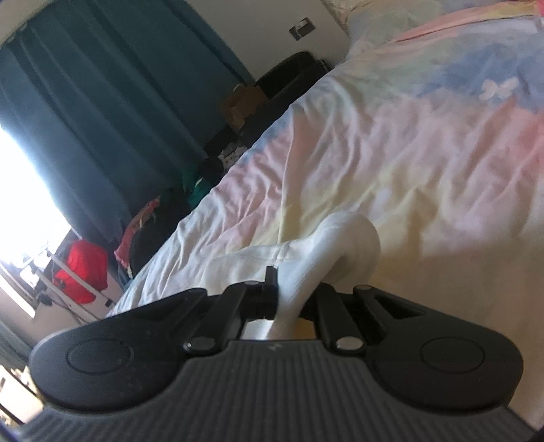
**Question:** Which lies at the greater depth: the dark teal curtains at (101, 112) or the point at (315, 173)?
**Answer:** The farther one is the dark teal curtains at (101, 112).

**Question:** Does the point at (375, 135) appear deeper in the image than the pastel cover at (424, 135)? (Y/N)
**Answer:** Y

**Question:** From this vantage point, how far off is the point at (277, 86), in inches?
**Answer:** Approximately 56 in.

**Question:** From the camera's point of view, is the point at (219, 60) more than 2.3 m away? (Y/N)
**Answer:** N

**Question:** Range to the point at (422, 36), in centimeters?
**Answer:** Roughly 46 cm.

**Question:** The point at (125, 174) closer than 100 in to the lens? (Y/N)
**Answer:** Y

